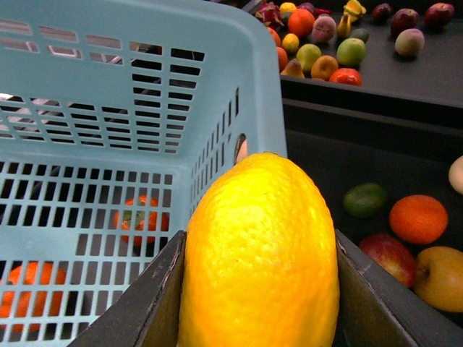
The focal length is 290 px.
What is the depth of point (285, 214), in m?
0.079
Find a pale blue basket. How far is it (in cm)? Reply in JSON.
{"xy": [218, 58], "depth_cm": 21.3}
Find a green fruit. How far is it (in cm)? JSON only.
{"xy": [365, 199], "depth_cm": 48.3}
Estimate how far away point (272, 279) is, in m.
0.073
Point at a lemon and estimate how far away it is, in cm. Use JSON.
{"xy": [260, 268], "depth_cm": 7.3}
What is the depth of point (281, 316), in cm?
7.2
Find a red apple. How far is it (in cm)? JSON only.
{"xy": [387, 256], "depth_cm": 39.1}
